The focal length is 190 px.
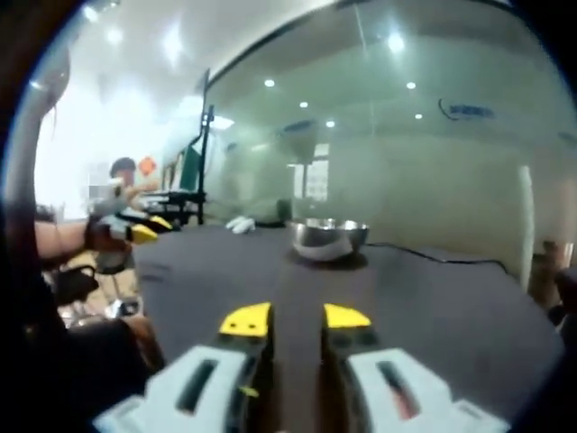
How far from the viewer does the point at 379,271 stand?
1.223 ft

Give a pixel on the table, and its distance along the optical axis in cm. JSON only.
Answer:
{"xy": [433, 307], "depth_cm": 20.5}

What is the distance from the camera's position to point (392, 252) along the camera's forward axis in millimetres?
529

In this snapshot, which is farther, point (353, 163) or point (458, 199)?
point (353, 163)

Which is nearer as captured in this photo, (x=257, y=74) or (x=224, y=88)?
(x=257, y=74)

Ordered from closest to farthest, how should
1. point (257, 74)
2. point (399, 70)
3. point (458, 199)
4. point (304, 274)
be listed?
1. point (304, 274)
2. point (458, 199)
3. point (399, 70)
4. point (257, 74)

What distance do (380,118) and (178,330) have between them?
0.862m

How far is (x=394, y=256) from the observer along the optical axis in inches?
19.13

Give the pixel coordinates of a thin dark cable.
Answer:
[459, 262]

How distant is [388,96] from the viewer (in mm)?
598

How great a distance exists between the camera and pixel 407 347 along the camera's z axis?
0.138 m

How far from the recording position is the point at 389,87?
23.04 inches

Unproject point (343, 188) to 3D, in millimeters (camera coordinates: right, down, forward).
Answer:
(202, -125, 787)

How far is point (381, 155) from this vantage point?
659mm

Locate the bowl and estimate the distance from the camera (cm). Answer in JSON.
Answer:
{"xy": [329, 237], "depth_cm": 35.8}

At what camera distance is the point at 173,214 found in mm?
1619

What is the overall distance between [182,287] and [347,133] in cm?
79.9

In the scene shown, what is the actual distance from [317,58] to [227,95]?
105.1 cm

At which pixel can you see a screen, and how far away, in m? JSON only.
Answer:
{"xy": [191, 171], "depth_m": 0.943}

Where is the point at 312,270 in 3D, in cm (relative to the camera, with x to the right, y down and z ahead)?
(3.4, 10.9, 38.4)

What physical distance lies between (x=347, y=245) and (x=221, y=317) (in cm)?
26.7
